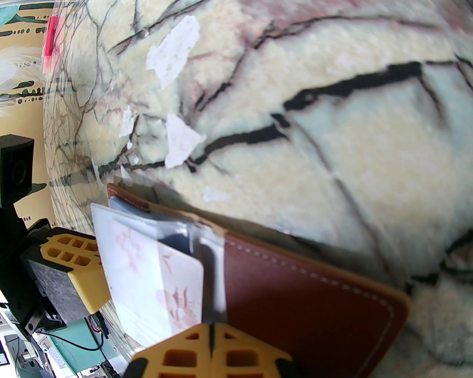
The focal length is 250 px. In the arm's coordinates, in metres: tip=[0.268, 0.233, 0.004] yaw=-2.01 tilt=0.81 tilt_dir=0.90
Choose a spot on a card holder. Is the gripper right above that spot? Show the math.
Card holder: at (337, 320)
Where the gripper would land: (219, 313)
Error right in the image ≈ 0.044 m
Error up in the image ≈ 0.028 m (measured in the arm's xy plane; from this camera angle, the point appears below the landing spot)
Image right, in the arm's axes = (cos(yaw), sin(yaw)) = (cos(-2.01), sin(-2.01)) = (-0.425, -0.905)
Image up, in the arm's axes = (-sin(yaw), cos(yaw)) = (0.905, -0.425)
Move = error right × image right + error up × image up = 0.044 × (-0.425, -0.905) + 0.028 × (0.905, -0.425) = (0.007, -0.052) m
Goal = tip + move = (0.268, 0.233) + (0.007, -0.052) = (0.275, 0.181) m
Length of the move = √(0.007² + (-0.052)²) = 0.052 m
Lined up (within 0.02 m)? 0.052 ≥ 0.02, so no
